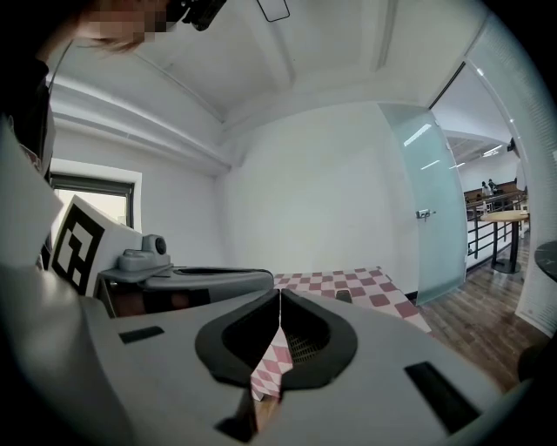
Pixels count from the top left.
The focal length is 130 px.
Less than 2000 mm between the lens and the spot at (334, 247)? yes
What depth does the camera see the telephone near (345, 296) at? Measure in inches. 16.4
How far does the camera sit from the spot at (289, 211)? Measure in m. 1.465
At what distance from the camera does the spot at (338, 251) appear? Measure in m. 1.307
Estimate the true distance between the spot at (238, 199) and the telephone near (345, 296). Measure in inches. 62.4
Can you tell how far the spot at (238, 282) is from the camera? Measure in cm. 9.2
